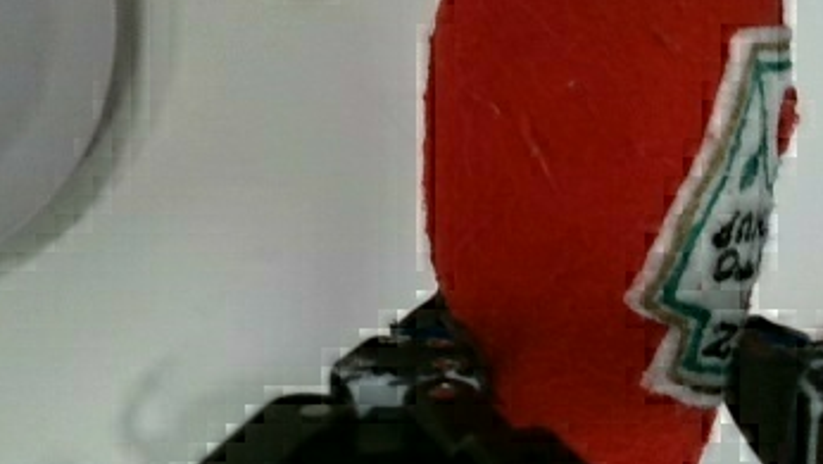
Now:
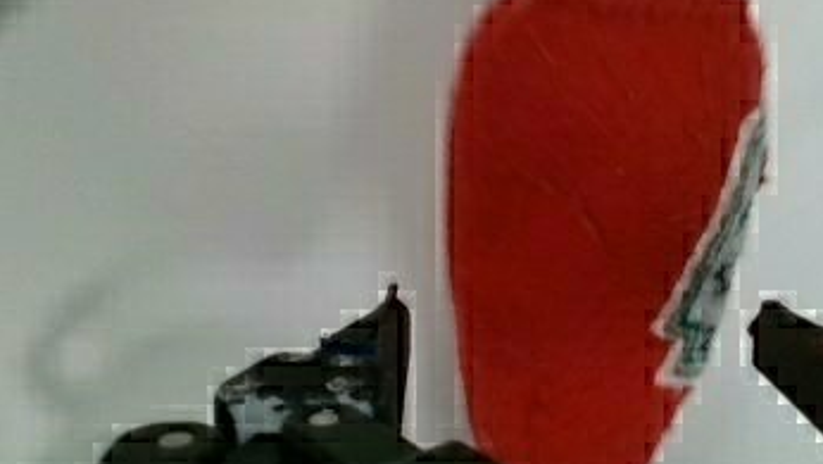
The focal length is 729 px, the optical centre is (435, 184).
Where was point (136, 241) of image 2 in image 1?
[335, 175]
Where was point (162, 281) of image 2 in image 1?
[357, 197]
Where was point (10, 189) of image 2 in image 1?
[245, 155]
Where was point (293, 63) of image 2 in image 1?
[413, 48]
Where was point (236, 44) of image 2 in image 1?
[374, 41]
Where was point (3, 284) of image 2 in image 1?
[254, 215]
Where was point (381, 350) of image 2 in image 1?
on the gripper
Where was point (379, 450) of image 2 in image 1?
on the gripper
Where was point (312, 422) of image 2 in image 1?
on the gripper
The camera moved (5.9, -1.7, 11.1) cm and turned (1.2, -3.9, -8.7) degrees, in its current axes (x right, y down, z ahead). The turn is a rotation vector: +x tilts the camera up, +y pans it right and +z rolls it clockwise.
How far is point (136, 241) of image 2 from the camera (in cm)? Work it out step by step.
Same point in image 1: (335, 175)
Lens distortion: small
Without the rotation = (335, 175) rotated by (-1.2, 3.9, 8.7) degrees = (386, 179)
Parallax in x = 386 − 136 = 250 px
Pixels from centre = 386 − 435 = -49 px
Depth = (focal length × move right − pixels from centre × move ahead) / parallax = (729 × 5.9 − (-49) × 11.1) / 250 = (4301.1 − (-543.9)) / 250 = 4845 / 250 = 19.4 cm
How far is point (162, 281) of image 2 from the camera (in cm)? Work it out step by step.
Same point in image 1: (357, 197)
Lens distortion: small
Without the rotation = (357, 197) rotated by (-1.2, 3.9, 8.7) degrees = (404, 204)
Parallax in x = 404 − 162 = 242 px
Pixels from centre = 404 − 435 = -31 px
Depth = (focal length × move right − pixels from centre × move ahead) / parallax = (729 × 5.9 − (-31) × 11.1) / 242 = (4301.1 − (-344.1)) / 242 = 4645.2 / 242 = 19.2 cm
